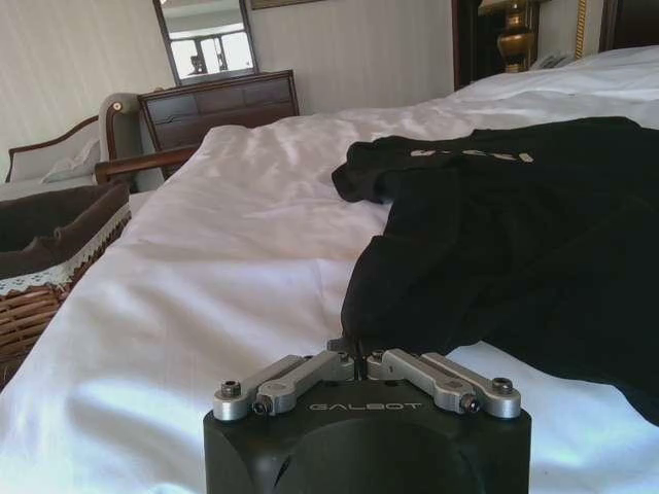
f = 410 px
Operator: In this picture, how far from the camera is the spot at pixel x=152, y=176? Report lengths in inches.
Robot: Roughly 131.0 in.
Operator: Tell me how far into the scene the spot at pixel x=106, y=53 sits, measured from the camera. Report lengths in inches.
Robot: About 121.3 in from the camera.
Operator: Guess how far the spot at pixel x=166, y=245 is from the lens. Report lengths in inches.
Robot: Estimated at 14.9 in.
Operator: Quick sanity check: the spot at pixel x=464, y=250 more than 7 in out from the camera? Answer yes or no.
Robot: Yes
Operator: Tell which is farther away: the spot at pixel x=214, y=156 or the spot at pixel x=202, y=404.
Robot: The spot at pixel x=214, y=156 lies farther out.
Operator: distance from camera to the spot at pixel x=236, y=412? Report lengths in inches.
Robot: It's roughly 5.1 in from the lens.
